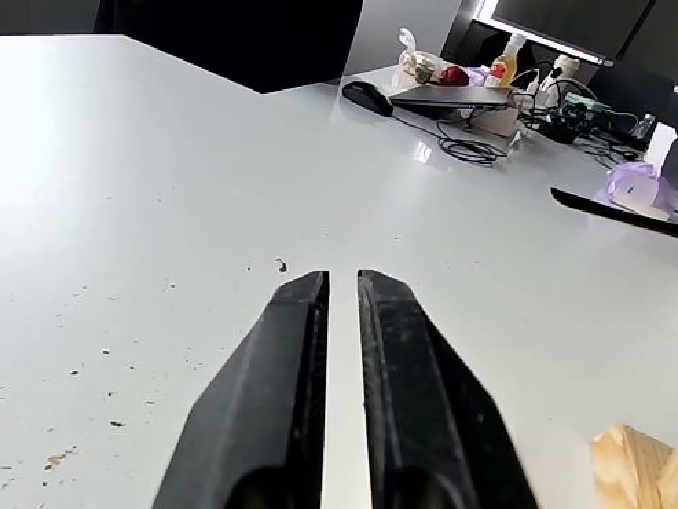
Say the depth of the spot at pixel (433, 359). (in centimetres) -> 6.7 centimetres.
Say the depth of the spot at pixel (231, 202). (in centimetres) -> 34.1 centimetres.
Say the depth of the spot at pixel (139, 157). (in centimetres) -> 35.1 centimetres.
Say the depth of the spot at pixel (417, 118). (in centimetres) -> 80.9 centimetres.
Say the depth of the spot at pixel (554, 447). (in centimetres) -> 23.9 centimetres.
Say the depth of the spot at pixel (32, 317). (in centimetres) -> 19.8 centimetres.
